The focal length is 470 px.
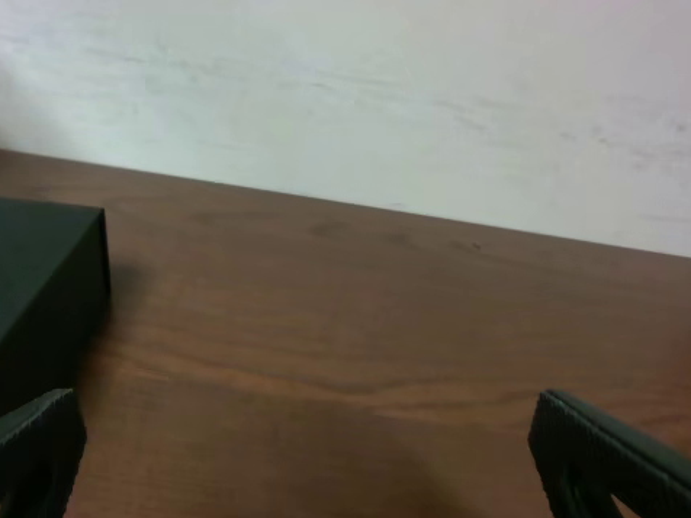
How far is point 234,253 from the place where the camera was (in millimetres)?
465

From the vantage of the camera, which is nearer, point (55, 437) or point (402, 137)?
point (55, 437)

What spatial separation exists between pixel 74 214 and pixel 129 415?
144 mm

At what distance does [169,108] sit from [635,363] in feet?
1.829

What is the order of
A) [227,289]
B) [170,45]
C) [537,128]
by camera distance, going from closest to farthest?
[227,289]
[170,45]
[537,128]

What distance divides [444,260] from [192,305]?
11.12 inches

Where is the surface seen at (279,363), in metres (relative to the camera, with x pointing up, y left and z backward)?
(-0.077, 0.049, -0.347)

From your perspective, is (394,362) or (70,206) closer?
(70,206)

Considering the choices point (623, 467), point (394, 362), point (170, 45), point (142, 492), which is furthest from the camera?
point (170, 45)

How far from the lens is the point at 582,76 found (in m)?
0.547

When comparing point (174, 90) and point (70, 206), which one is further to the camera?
point (174, 90)

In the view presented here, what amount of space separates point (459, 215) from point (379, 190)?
0.111 m

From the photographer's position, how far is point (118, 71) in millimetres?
535

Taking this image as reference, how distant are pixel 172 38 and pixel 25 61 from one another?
0.614 ft

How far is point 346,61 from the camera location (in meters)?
0.536

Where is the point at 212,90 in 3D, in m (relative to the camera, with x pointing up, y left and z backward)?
(0.201, 0.159, -0.549)

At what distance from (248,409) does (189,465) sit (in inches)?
2.08

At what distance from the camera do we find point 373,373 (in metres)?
0.358

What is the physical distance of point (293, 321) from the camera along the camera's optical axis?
39.2cm

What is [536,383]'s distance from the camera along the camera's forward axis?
0.383 metres

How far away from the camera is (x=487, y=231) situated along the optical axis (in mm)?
622

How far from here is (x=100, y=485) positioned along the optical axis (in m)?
0.241

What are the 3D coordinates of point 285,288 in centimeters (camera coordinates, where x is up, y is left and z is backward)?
(-2.7, 5.6, -43.2)
